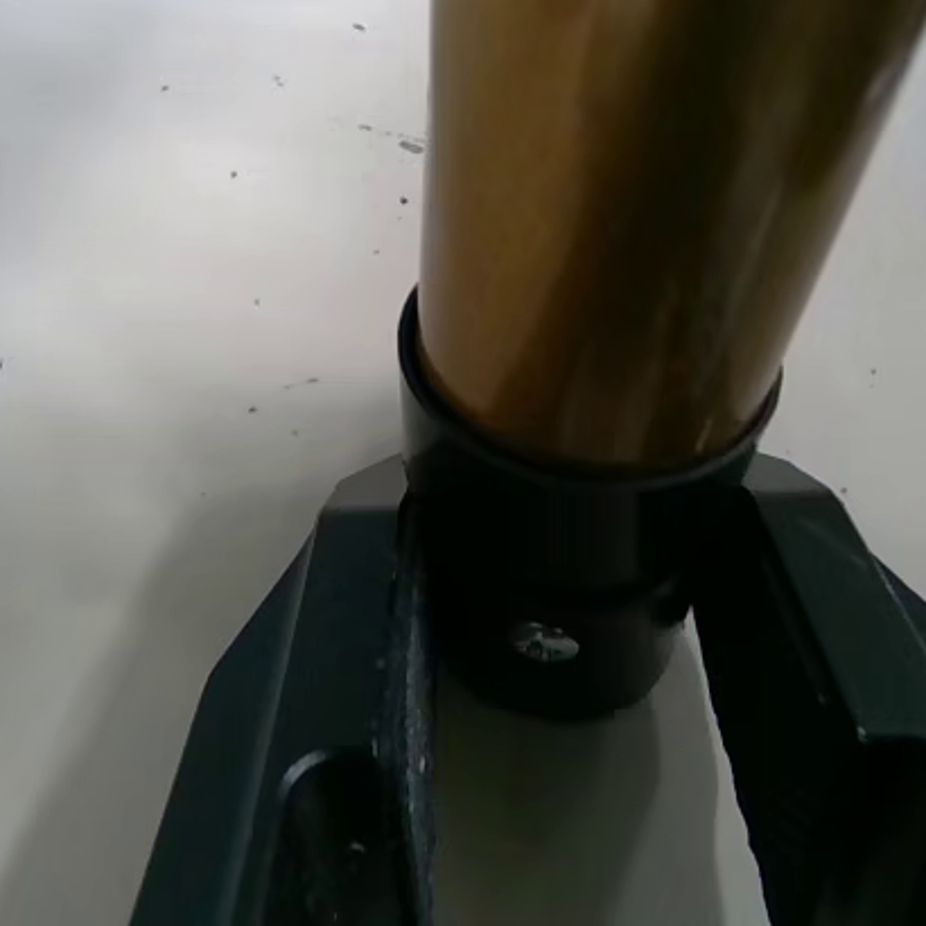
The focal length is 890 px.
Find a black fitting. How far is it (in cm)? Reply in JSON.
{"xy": [556, 563], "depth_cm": 7.1}
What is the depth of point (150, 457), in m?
0.11
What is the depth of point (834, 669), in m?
0.06
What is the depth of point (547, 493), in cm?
6.6
